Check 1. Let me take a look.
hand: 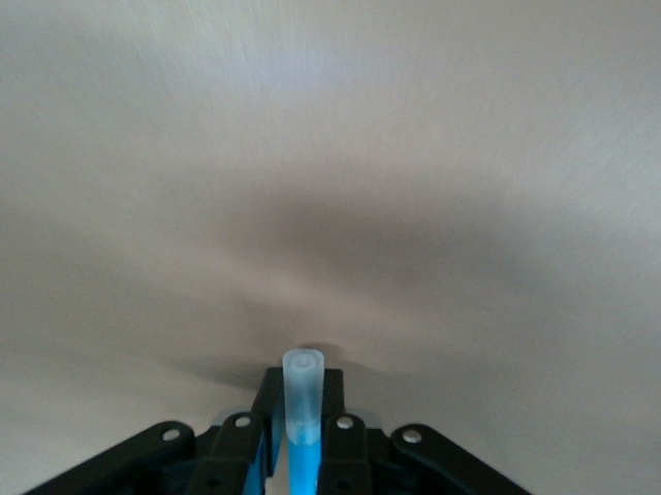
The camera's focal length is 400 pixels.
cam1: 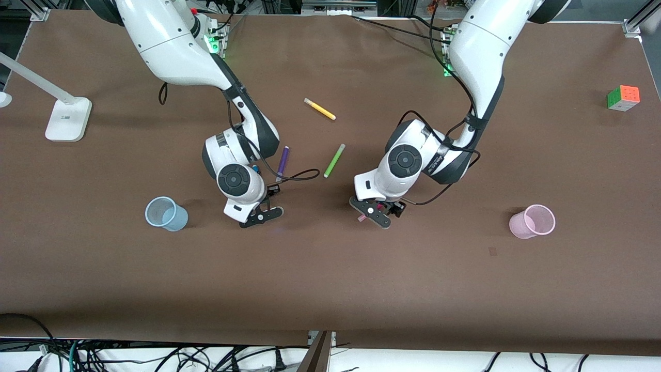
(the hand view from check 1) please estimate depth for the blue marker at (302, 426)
about 15 cm

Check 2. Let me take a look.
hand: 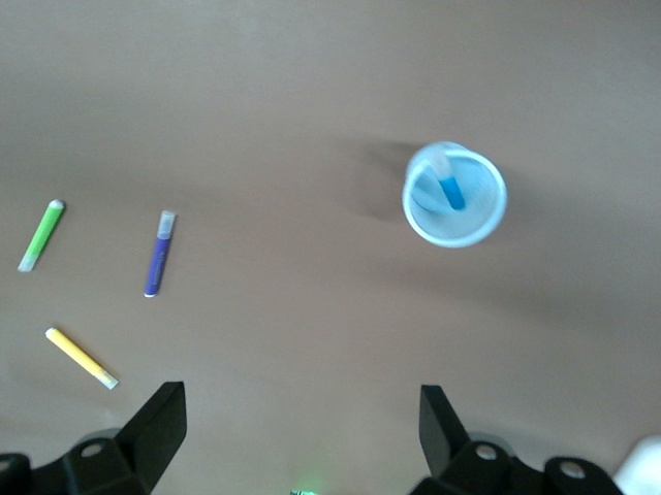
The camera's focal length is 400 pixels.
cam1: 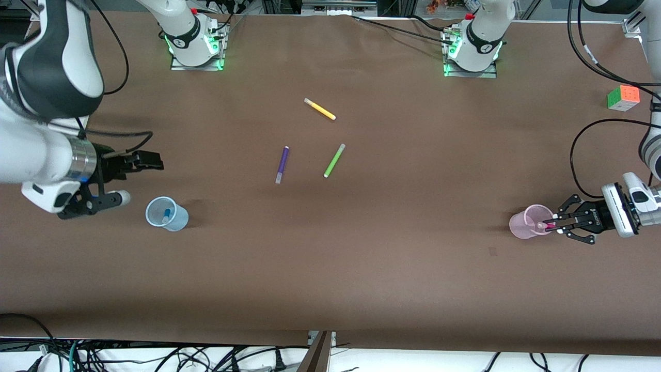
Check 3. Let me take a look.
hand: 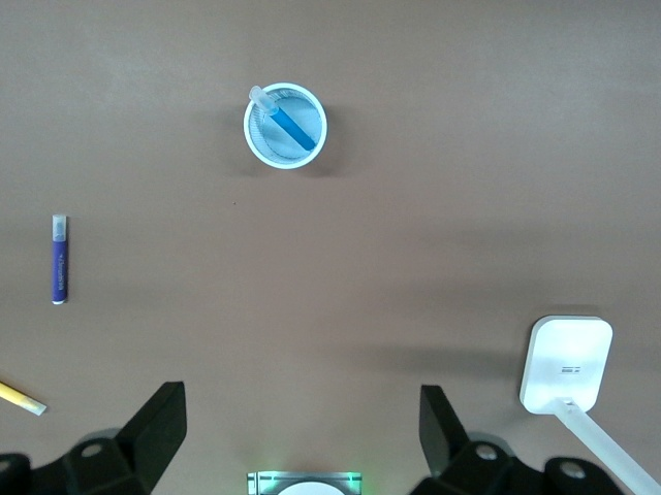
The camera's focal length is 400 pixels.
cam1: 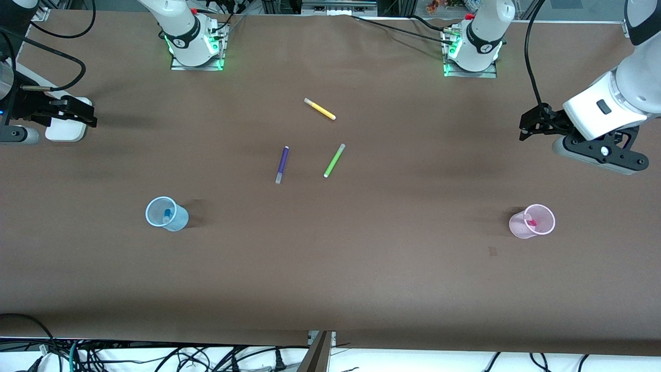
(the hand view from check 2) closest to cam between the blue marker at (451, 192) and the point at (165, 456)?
the point at (165, 456)

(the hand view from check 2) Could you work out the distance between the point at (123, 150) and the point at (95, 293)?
about 22 cm

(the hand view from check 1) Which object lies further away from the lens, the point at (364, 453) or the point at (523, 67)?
the point at (523, 67)

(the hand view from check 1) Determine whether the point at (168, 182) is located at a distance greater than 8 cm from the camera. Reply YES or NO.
YES

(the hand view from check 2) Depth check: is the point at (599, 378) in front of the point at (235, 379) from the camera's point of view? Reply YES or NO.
YES

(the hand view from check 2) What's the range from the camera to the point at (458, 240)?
about 38 cm

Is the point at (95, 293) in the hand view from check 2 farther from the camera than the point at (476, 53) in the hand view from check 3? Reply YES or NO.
YES

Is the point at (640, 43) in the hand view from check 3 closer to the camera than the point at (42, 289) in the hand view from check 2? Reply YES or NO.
YES

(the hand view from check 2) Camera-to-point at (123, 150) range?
about 49 cm

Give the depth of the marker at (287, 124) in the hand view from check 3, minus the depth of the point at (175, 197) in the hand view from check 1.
31 cm

